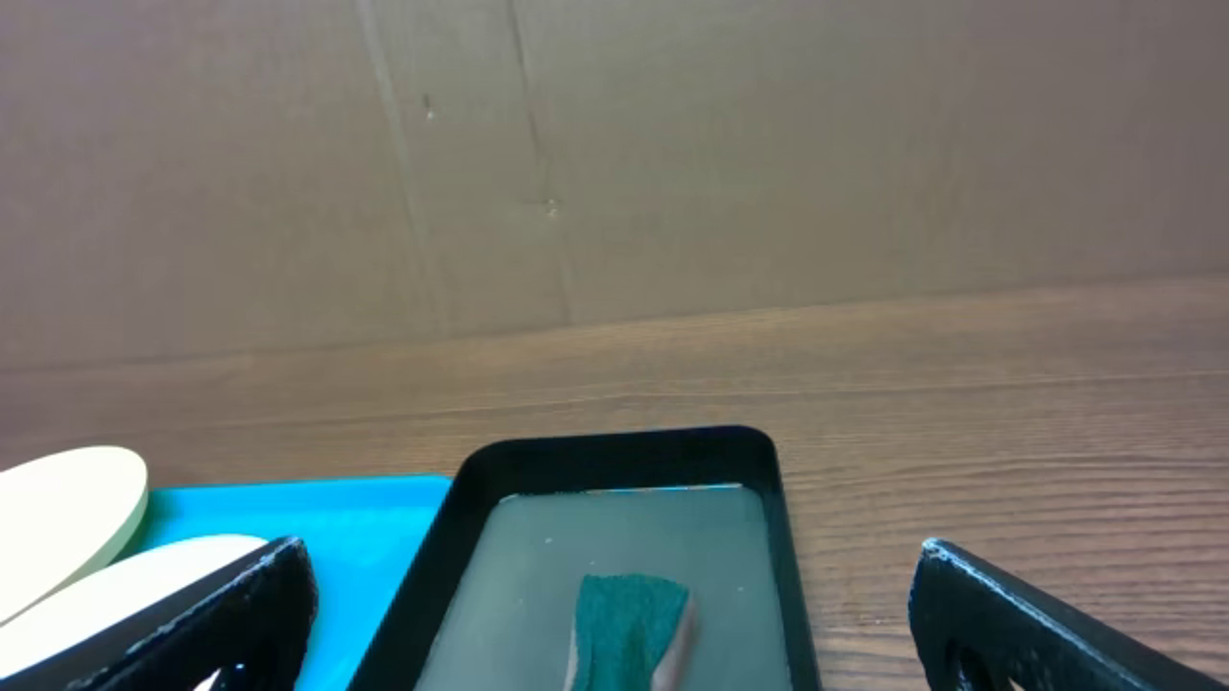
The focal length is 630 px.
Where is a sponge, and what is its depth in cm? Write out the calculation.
Position in the image: (628, 624)
Endpoints: (573, 632), (694, 632)
Span in the image = 694 − 573 = 121 px
Physical span ≈ 5.4 cm
Depth = focal length × physical span / span in the image = 630 × 5.4 / 121 = 28.1 cm
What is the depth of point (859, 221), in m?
0.574
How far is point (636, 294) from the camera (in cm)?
63.2
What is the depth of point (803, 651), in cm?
24.8
